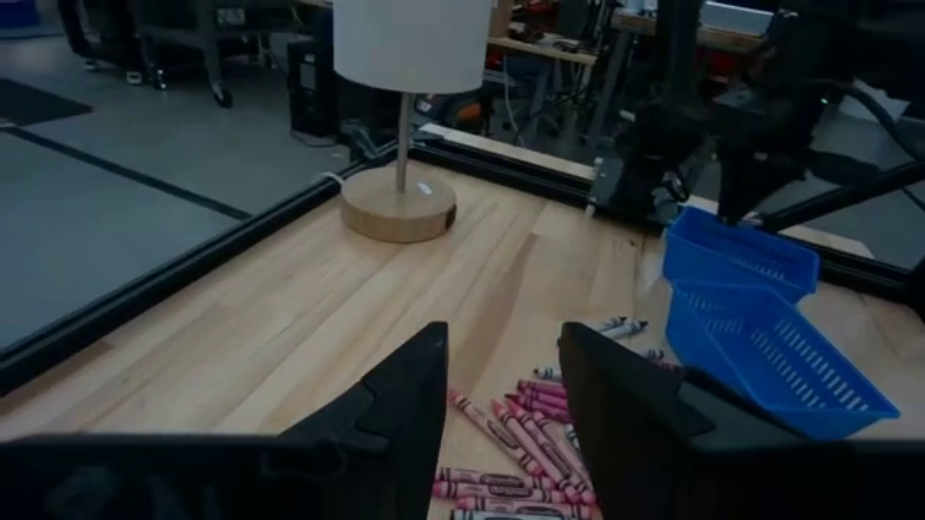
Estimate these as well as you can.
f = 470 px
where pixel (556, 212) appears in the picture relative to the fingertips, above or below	above
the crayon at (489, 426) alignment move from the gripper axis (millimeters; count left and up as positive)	-6, -172
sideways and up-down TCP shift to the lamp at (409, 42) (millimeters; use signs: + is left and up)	62, 100
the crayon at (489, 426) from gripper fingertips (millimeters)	251
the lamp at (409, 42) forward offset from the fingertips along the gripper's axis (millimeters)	369
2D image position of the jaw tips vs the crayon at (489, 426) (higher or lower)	higher
